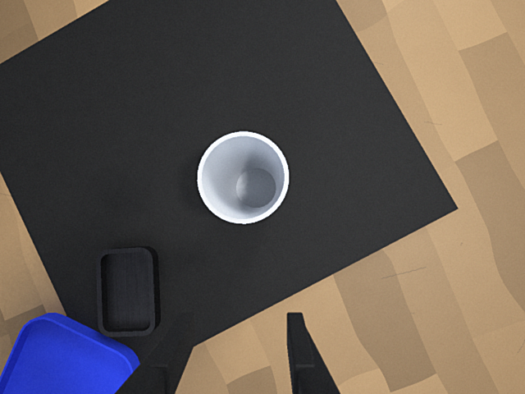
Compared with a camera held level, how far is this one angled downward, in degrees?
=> 85 deg.
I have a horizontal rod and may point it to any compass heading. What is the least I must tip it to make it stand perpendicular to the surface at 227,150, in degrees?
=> 6 deg.
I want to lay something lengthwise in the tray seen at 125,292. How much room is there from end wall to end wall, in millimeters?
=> 76 millimetres.
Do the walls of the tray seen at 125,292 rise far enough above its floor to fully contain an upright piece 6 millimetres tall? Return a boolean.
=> True
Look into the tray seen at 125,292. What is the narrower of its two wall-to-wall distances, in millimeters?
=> 49 millimetres.
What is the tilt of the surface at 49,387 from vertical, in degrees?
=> 90 deg.
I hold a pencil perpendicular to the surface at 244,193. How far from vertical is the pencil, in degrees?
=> 0 deg.
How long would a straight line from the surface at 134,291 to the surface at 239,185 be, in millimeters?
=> 151 millimetres.
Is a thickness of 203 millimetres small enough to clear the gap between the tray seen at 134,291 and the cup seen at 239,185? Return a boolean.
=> False
